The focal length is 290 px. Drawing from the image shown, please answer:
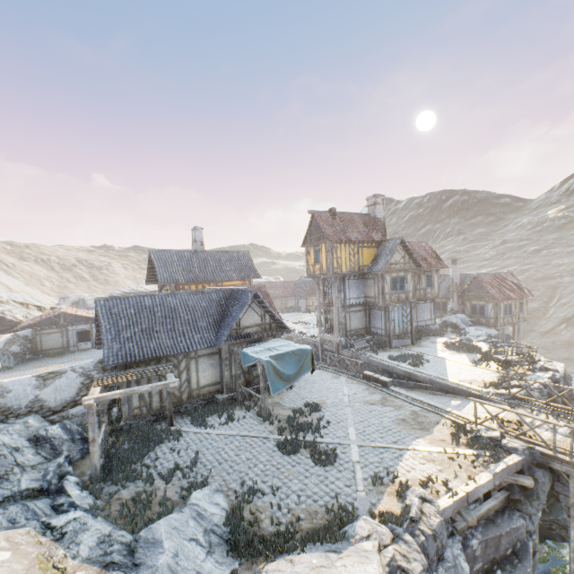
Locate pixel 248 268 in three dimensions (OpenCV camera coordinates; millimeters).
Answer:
(-3993, -1926, 30062)

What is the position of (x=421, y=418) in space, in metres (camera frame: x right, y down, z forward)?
(6.34, 6.22, 13.58)

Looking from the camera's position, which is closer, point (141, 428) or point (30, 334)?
point (141, 428)

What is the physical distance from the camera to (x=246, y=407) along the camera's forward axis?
15344 mm

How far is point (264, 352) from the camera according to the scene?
1545 centimetres

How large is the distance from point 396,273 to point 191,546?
2407 centimetres

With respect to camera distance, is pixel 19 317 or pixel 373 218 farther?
pixel 19 317

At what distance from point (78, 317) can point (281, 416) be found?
2877 centimetres

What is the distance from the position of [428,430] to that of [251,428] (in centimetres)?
789

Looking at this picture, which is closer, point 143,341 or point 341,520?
point 341,520

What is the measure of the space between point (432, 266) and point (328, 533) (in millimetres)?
26661

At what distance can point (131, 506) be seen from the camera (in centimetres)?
914

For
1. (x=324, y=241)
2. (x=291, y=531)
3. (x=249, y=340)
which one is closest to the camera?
(x=291, y=531)

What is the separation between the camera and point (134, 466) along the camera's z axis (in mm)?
10727

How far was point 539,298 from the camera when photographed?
56750mm

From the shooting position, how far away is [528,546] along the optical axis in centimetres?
997

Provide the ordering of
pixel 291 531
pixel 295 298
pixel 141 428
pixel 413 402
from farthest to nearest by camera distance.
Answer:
pixel 295 298 → pixel 413 402 → pixel 141 428 → pixel 291 531

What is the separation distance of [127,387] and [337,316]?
58.6ft

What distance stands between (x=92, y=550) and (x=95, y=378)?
7657 millimetres

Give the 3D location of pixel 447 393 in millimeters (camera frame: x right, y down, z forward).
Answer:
(9702, 6405, 17297)

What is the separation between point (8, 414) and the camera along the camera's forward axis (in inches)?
513

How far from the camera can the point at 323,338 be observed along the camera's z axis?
28516 mm

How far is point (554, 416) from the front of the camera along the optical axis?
12875 millimetres
